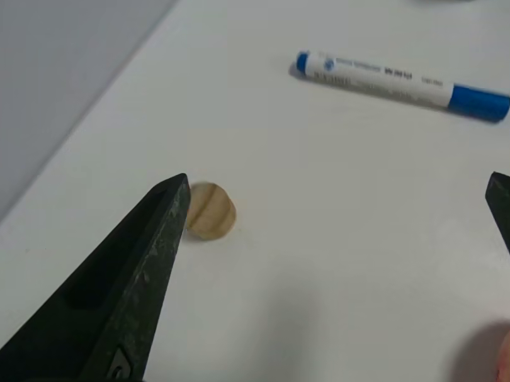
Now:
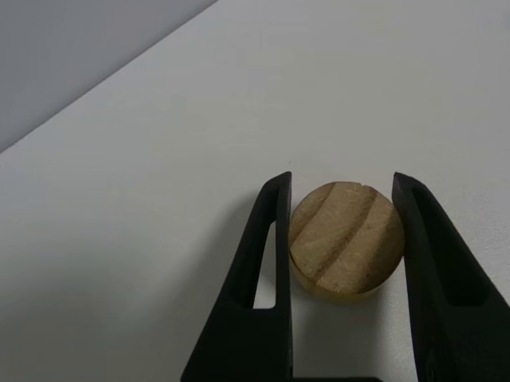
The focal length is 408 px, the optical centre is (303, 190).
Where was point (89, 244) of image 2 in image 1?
[66, 247]
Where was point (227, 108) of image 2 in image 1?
[122, 155]
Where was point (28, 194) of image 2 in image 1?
[26, 230]
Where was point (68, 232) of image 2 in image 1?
[54, 244]
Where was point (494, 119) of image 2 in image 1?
[267, 124]
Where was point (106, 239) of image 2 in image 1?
[75, 242]
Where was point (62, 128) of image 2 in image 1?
[33, 190]
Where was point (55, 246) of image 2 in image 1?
[49, 252]
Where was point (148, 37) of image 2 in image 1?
[67, 126]
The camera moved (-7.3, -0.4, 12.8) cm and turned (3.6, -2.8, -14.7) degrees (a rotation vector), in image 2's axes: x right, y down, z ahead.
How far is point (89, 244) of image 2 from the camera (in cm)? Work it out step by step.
Match in image 1: (66, 247)
Lens distortion: small
Corrected for the turn = (66, 247) rotated by (-3.6, 2.8, 14.7) degrees = (81, 213)
Disparity in y = 213 - 244 = -31 px
Pixels from centre = 213 - 190 = 23 px
Depth = (focal length × move down - pixels from centre × move ahead) / disparity = (408 × (-0.4) - 23 × 12.8) / (-31) = (-163.2 - 294.4) / (-31) = -457.6 / (-31) = 14.8 cm
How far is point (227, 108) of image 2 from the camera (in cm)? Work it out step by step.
Match in image 1: (122, 155)
Lens distortion: small
Corrected for the turn = (122, 155) rotated by (-3.6, 2.8, 14.7) degrees = (157, 140)
Disparity in x = 157 - 227 = -70 px
Pixels from centre = 157 - 303 = -146 px
Depth = (focal length × move right - pixels from centre × move ahead) / disparity = (408 × (-7.3) - (-146) × 12.8) / (-70) = (-2978.4 - (-1868.8)) / (-70) = -1109.6 / (-70) = 15.9 cm
